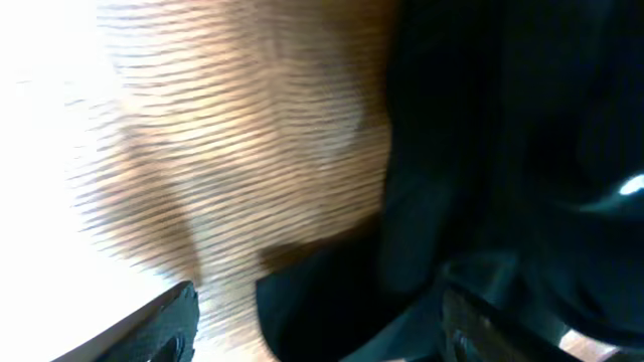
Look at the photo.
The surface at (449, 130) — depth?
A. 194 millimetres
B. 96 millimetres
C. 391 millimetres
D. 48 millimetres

B

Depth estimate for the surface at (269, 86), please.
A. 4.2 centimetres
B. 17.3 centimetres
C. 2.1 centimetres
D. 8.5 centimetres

D

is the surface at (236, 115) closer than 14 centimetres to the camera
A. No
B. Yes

B

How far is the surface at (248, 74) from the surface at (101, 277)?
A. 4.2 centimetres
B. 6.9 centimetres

B

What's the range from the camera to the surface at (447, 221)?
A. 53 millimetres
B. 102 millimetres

B

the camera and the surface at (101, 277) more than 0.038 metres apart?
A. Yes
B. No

A

